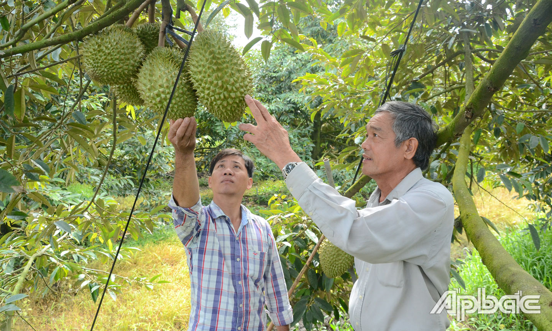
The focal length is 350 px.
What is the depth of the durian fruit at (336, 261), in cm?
168.1
